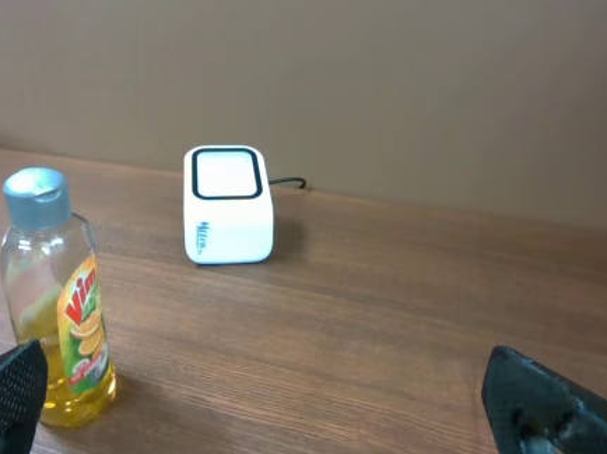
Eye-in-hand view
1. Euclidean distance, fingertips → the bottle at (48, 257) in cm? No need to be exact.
19
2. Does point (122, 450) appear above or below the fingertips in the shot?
below
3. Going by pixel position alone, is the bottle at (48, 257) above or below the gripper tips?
above
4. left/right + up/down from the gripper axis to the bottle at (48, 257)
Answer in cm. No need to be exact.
left by 12, then down by 6
